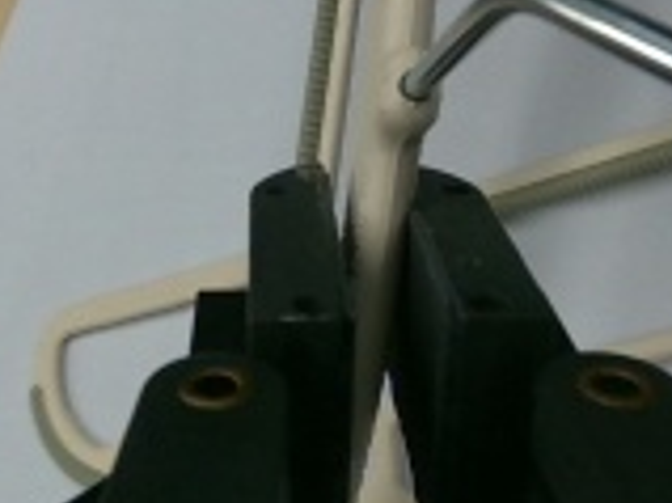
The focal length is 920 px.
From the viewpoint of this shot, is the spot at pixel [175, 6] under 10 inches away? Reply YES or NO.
NO

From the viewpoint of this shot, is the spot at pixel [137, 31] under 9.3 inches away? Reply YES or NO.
NO

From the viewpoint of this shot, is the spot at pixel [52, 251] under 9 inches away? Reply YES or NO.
NO

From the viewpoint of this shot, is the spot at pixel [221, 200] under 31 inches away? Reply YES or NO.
YES

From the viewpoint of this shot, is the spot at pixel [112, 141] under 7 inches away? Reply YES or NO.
NO

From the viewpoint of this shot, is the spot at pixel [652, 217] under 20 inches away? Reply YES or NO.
YES

